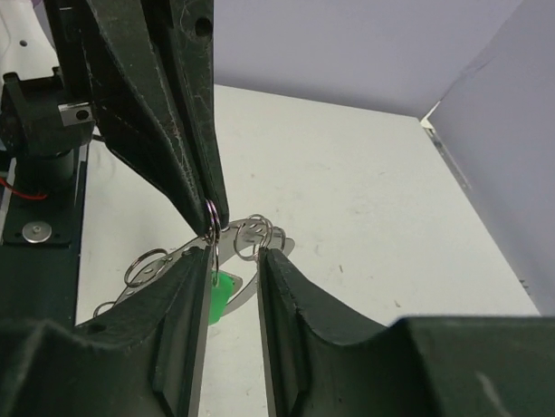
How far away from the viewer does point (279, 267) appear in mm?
118

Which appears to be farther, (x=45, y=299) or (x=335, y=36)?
(x=335, y=36)

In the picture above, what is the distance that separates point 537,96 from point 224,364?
71.4 cm

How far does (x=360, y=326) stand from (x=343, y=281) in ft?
1.626

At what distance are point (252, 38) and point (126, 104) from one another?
1.958 ft

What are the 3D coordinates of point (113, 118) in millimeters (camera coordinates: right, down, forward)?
(-75, -41, 173)

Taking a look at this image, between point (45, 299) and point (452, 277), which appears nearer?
point (45, 299)

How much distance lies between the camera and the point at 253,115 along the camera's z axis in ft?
2.342

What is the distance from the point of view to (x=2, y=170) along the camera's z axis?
45.6cm

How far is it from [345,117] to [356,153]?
0.354ft

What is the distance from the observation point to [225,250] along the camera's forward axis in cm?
16.9

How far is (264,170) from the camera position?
2.083ft

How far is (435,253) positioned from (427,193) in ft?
0.475

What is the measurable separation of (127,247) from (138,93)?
352 millimetres

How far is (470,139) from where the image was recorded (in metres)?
0.868

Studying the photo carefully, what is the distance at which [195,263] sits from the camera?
0.120 meters

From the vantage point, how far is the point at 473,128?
2.829 ft

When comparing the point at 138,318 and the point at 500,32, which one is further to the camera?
the point at 500,32

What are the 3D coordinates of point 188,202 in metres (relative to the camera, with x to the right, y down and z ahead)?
(-0.036, -0.002, 0.155)

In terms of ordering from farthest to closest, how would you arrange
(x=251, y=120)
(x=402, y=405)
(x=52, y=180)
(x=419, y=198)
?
1. (x=419, y=198)
2. (x=251, y=120)
3. (x=52, y=180)
4. (x=402, y=405)

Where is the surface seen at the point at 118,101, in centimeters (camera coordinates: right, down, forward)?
(-6.9, -4.6, 16.4)

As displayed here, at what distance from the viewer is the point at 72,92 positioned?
181 millimetres

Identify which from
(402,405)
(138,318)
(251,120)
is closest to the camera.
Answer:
(402,405)
